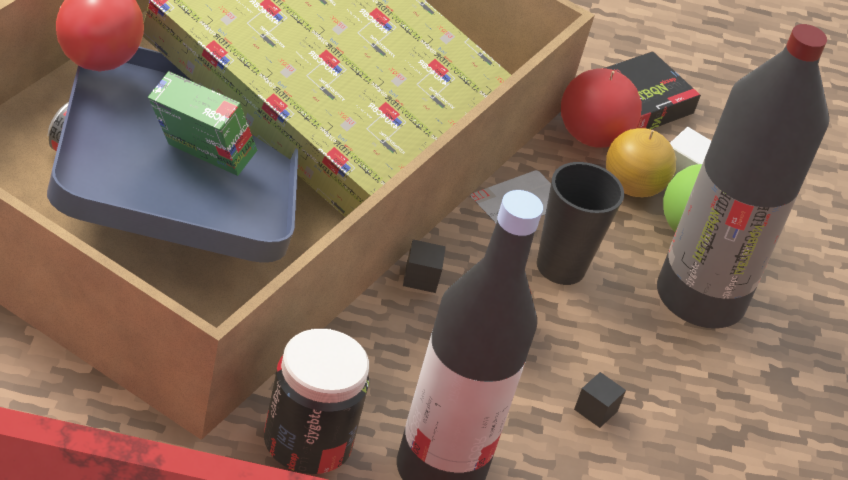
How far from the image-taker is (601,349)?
5.646 feet

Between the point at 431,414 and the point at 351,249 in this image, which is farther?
the point at 351,249

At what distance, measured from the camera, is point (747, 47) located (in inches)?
82.67

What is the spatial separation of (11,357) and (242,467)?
19.74 inches

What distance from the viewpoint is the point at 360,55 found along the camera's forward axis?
1.790 meters

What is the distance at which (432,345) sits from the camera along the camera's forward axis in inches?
58.04

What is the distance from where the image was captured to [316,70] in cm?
176.7

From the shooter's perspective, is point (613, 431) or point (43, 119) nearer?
point (613, 431)

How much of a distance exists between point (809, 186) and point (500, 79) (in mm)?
356

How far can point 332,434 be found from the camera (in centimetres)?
151.7

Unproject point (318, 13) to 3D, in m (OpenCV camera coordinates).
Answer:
(-0.099, -0.213, 1.799)

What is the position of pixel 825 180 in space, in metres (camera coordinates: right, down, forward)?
(0.411, -0.061, 1.958)

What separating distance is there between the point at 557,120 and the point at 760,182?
1.134 ft

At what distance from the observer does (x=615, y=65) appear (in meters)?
1.985

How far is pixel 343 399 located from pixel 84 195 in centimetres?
30.3

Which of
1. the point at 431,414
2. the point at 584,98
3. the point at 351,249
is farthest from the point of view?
the point at 584,98

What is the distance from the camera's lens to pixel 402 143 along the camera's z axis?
5.758 feet
